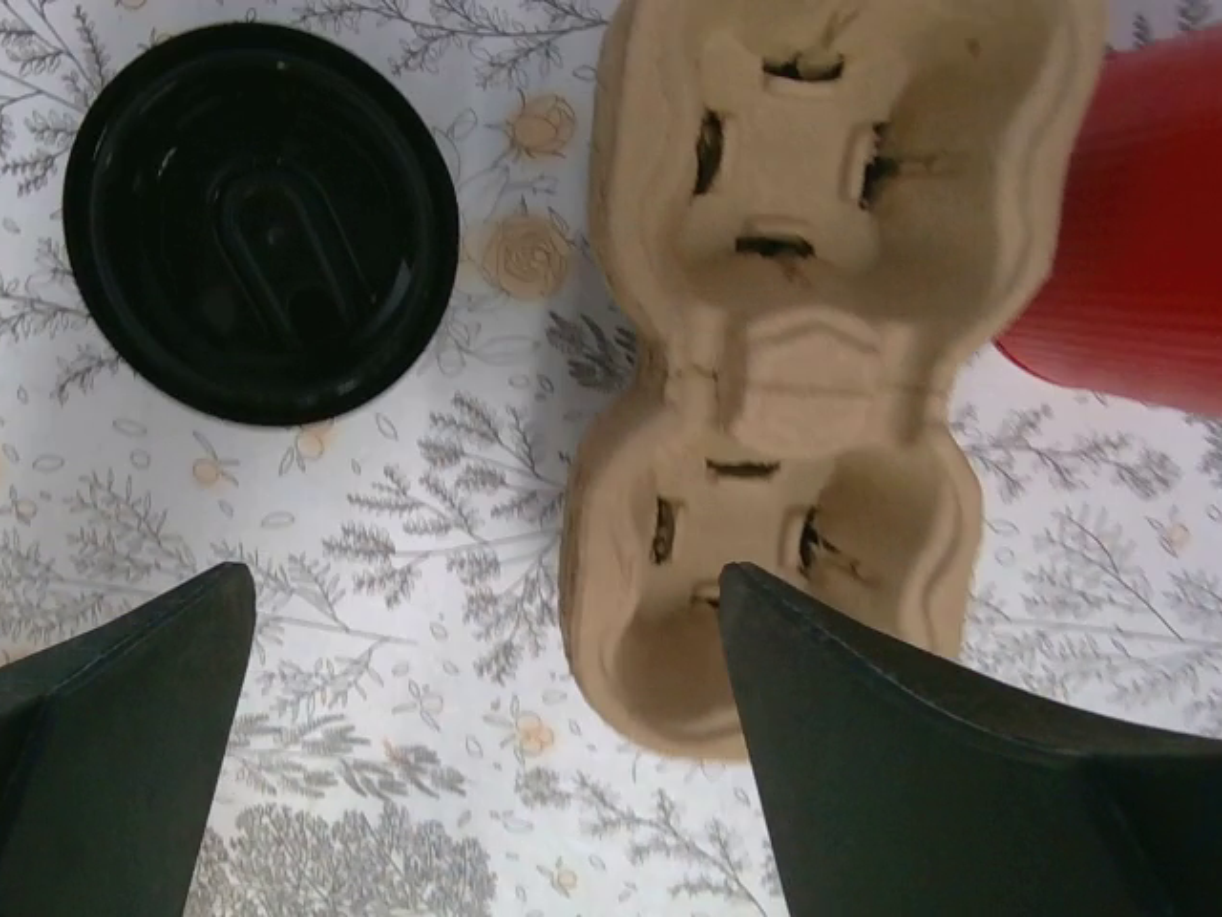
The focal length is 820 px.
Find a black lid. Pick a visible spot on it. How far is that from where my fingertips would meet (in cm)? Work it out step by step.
Where the fingertips would meet: at (490, 571), depth ≈ 14.9 cm
Black lid: at (264, 211), depth ≈ 20.1 cm
Forward = object depth - fingertip depth = 20.1 - 14.9 = 5.2 cm
Right of the fingertips ≈ -5.6 cm
Down from the fingertips ≈ -8.2 cm
Distance = √(forward² + right² + down²) = √(5.2² + (-5.6)² + (-8.2)²) = 11.2 cm
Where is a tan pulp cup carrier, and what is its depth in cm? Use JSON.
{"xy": [833, 138], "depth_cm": 22.0}
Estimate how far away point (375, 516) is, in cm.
28.6
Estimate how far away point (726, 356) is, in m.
0.201
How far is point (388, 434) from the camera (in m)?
0.278
